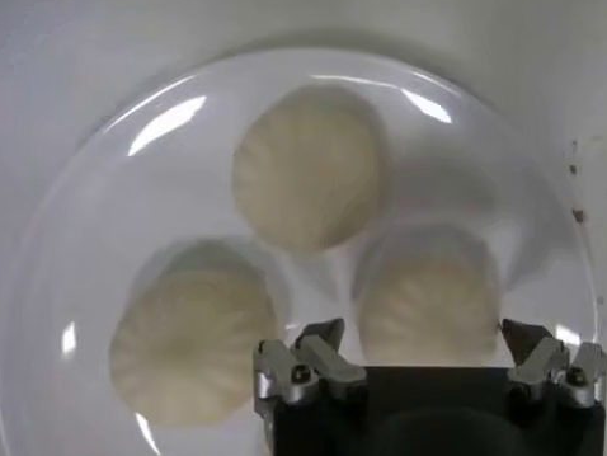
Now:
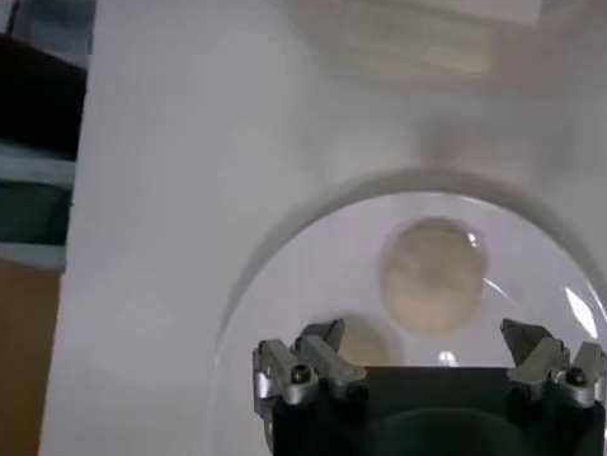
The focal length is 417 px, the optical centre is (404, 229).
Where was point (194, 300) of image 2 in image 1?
out of view
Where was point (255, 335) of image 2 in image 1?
[61, 277]
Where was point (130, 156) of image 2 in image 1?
out of view
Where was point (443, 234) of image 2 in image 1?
[309, 110]
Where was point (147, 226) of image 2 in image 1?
out of view
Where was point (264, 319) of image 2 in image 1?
[71, 253]
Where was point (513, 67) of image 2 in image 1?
out of view
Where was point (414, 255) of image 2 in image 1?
[274, 145]
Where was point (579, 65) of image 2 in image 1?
out of view
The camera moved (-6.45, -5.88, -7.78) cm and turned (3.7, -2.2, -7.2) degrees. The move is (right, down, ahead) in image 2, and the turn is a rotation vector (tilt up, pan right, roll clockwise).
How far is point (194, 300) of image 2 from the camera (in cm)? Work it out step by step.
In image 1: out of view, so can't triangulate
Depth by eye ≈ 31.0 cm
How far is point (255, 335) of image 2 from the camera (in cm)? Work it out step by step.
In image 1: (61, 277)
Lens distortion: small
With the camera's turn undone = (61, 277) rotated by (-3.7, 2.2, 7.2) degrees = (80, 261)
Shift in x = 80 − 255 = -175 px
Pixels from centre = 80 − 404 = -324 px
Depth = (focal length × move right − pixels from centre × move ahead) / shift = (417 × (-6.45) − (-324) × (-7.78)) / (-175) = (-2689.65 − 2520.72) / (-175) = -5210.37 / (-175) = 29.8 cm
